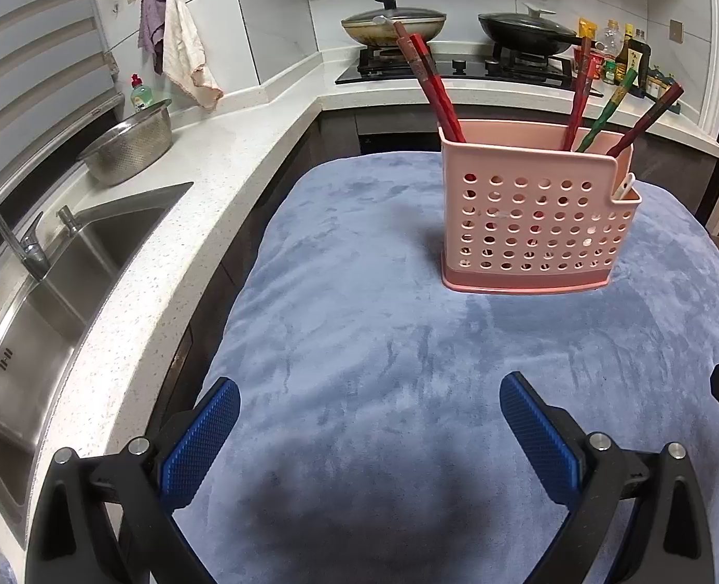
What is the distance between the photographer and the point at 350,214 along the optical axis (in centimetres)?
39.0

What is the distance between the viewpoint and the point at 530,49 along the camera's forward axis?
2.066 feet

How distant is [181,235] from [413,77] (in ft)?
2.235

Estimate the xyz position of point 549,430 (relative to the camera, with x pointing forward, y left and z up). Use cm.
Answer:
(7.2, -5.3, -3.9)

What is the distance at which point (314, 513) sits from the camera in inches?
6.99

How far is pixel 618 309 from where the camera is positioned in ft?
0.774

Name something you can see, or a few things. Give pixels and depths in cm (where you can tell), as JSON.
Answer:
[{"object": "pink perforated utensil holder", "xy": [535, 226], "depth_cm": 22.5}, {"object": "blue cloth-covered table", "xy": [367, 341], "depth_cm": 26.9}, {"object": "metal colander", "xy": [130, 146], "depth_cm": 49.8}, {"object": "steel sink", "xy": [29, 309]}]

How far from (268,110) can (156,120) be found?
10.39 inches

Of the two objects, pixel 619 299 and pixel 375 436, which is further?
pixel 619 299

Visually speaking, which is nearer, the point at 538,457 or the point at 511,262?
the point at 538,457

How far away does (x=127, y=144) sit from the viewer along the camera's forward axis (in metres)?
0.489

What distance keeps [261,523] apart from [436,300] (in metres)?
0.238

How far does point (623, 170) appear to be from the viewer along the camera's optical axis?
205 mm

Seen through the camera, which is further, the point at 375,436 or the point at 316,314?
the point at 316,314

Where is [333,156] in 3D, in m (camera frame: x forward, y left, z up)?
(0.787, 0.069, 0.355)

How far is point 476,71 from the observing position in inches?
26.10

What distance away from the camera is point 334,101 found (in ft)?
2.153

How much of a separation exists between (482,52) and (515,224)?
3.702 ft
